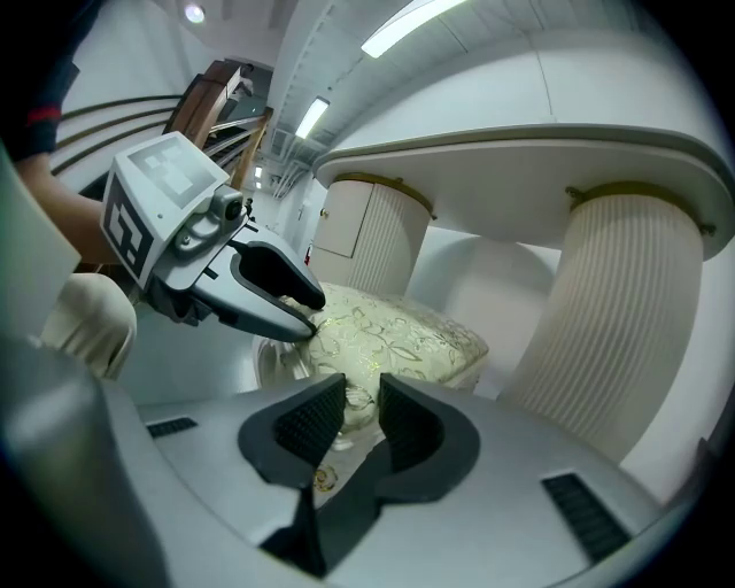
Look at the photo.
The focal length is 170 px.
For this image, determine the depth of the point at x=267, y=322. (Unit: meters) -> Looks like 0.127 meters.
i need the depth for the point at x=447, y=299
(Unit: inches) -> I'd say 26.8 inches.
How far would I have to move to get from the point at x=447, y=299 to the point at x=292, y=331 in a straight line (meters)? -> Close to 0.671 meters.
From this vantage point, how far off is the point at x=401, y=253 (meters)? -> Depth: 0.503 meters.
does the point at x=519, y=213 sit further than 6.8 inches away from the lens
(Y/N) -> Y.
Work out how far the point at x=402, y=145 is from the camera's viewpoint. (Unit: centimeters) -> About 24.9 centimeters from the camera.
